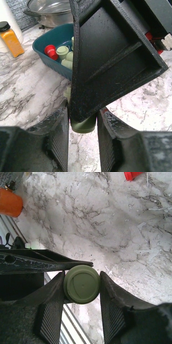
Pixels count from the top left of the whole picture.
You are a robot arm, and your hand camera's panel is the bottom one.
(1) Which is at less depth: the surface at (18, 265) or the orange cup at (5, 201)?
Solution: The surface at (18, 265) sits closer.
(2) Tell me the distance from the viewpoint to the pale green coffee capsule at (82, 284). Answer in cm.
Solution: I'd say 12.9 centimetres.
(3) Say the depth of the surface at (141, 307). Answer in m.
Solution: Around 0.061 metres.
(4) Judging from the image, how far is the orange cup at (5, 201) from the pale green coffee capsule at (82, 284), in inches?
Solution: I get 18.8 inches.
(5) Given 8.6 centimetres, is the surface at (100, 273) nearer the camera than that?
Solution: No
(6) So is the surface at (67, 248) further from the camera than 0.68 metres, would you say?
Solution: No
